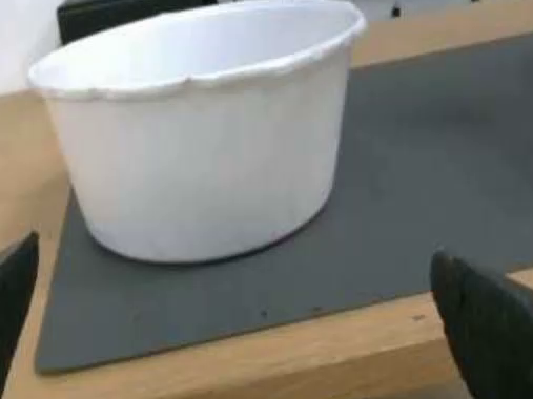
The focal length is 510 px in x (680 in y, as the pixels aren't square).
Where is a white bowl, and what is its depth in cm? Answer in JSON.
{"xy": [195, 116], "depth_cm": 26.7}
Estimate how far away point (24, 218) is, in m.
0.42
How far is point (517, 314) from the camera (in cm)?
9.3
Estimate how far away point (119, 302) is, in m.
0.30
